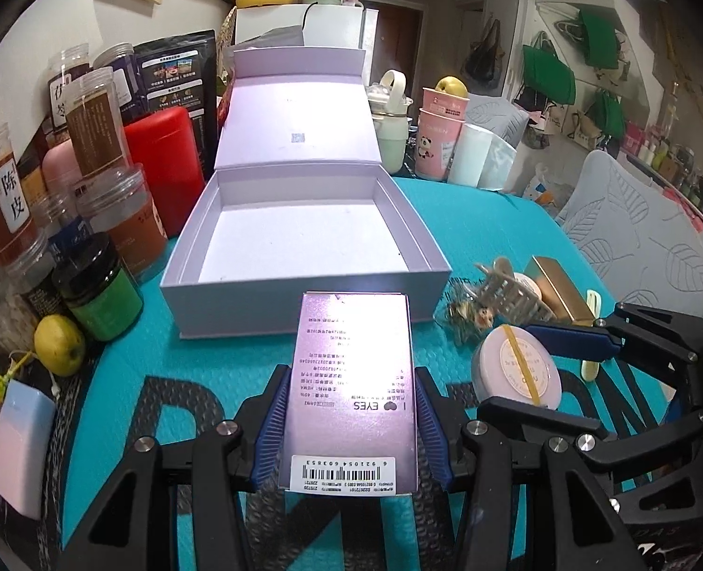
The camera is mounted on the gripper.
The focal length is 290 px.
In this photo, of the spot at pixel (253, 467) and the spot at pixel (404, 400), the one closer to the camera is the spot at pixel (253, 467).
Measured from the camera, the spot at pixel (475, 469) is 59 millimetres away.
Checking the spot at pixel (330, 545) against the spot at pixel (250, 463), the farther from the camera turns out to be the spot at pixel (330, 545).
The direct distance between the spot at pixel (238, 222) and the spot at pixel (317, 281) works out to 193 millimetres.
